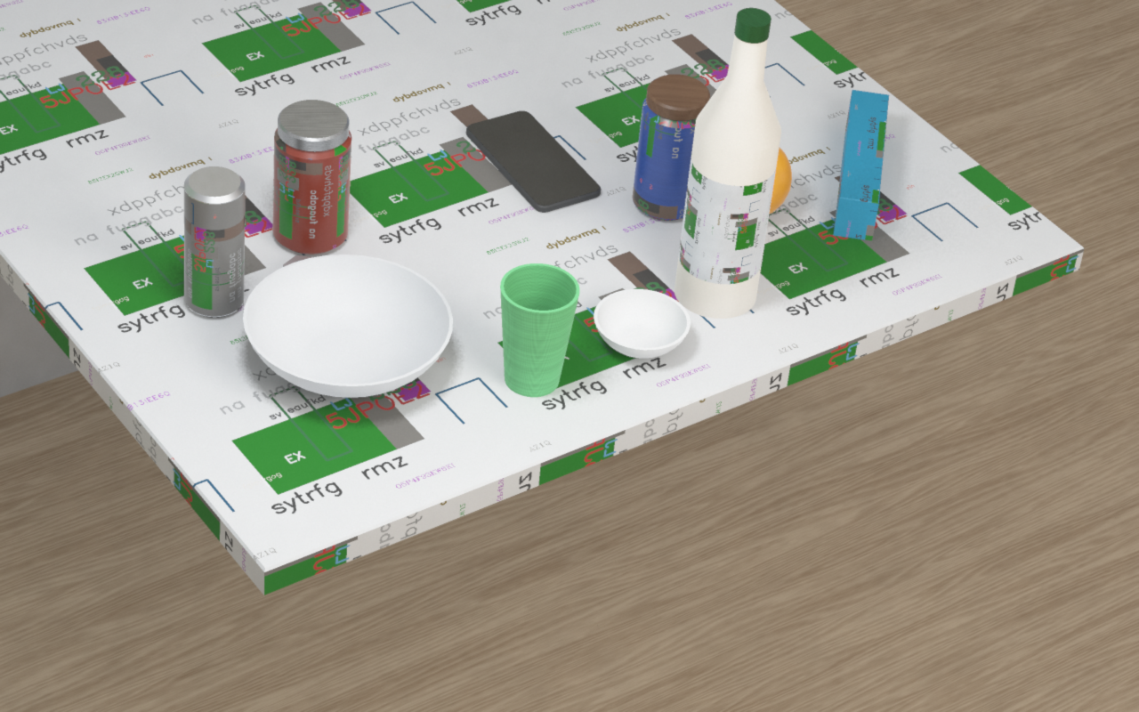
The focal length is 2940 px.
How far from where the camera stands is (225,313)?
8.578 feet

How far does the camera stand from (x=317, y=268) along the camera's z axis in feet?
8.608

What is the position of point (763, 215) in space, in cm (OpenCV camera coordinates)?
(17.3, -12.5, 261.9)

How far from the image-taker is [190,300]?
261.2cm

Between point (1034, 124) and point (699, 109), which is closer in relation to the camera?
point (699, 109)

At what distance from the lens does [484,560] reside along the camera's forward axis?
3.401 meters

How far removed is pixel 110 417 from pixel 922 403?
3.300ft

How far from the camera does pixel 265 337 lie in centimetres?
257.2

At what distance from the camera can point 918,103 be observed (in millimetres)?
4202

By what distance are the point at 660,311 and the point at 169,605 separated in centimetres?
90.0

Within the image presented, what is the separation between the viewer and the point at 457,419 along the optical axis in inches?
99.94

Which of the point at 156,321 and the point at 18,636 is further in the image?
the point at 18,636

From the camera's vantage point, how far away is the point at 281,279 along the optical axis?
2.606 m

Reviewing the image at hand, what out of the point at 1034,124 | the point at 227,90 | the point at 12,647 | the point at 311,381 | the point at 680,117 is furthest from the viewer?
the point at 1034,124

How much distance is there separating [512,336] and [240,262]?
10.17 inches

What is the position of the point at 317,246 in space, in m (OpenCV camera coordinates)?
(-0.231, -0.100, 2.689)

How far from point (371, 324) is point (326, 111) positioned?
199mm
